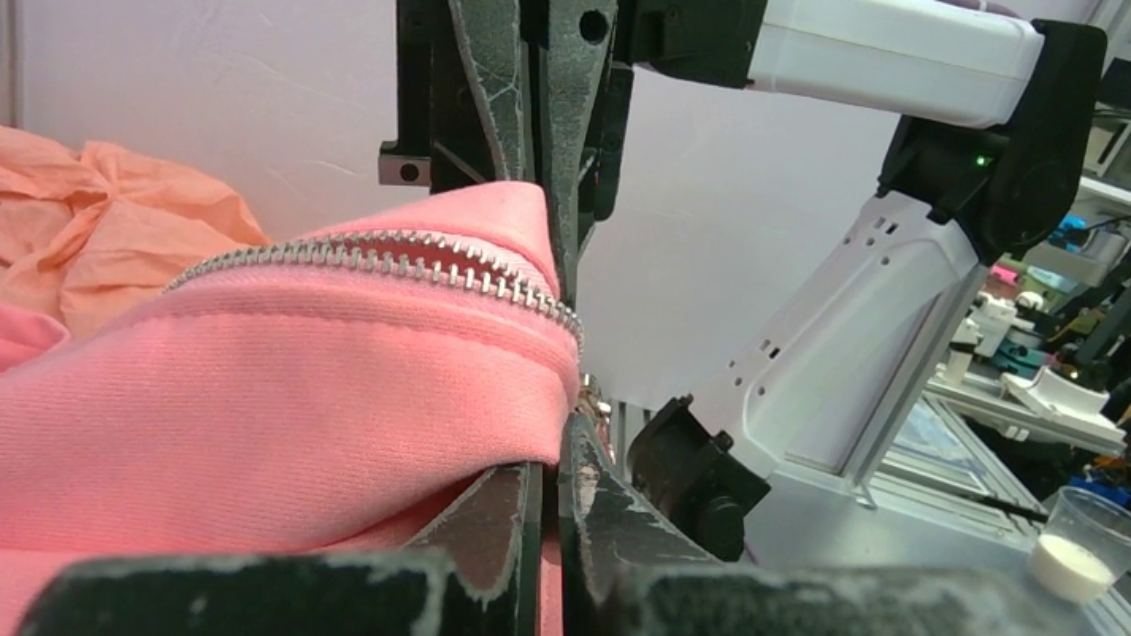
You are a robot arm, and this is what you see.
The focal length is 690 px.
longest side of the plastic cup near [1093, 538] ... 10.6 centimetres
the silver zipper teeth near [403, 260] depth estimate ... 11.5 centimetres
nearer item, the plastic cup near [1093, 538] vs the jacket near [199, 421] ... The jacket
